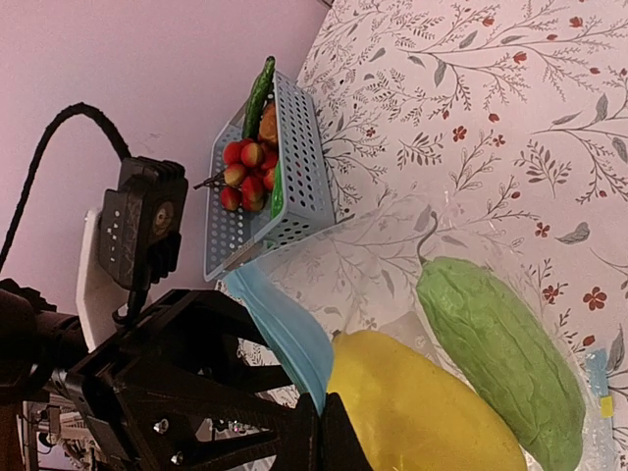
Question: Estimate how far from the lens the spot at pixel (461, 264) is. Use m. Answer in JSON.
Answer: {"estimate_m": 0.252}

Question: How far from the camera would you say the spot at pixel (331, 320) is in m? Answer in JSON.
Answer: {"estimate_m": 0.371}

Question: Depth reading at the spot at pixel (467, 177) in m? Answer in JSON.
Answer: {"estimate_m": 0.283}

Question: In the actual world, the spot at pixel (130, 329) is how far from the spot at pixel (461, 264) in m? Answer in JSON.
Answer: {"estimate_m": 0.236}

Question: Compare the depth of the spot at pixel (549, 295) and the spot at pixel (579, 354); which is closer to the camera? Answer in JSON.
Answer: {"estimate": "spot at pixel (579, 354)"}

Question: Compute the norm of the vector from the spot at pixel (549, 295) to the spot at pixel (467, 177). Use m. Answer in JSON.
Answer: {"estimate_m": 0.131}

